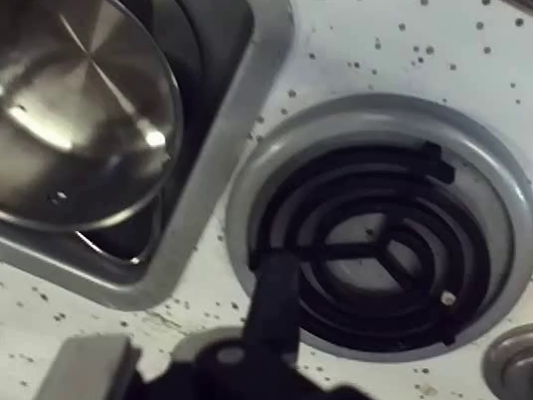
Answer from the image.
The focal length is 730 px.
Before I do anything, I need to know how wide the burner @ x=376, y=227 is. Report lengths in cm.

10 cm.

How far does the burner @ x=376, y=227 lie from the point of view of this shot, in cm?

32 cm.

